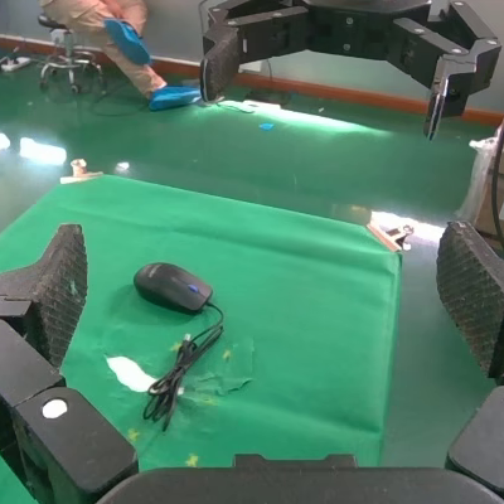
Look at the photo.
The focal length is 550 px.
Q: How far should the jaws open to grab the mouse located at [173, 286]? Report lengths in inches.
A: I'd say 2.2 inches.
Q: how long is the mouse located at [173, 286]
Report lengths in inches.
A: Around 4.1 inches, longest side.
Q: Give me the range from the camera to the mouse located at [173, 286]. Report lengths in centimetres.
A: Close to 71.8 centimetres.
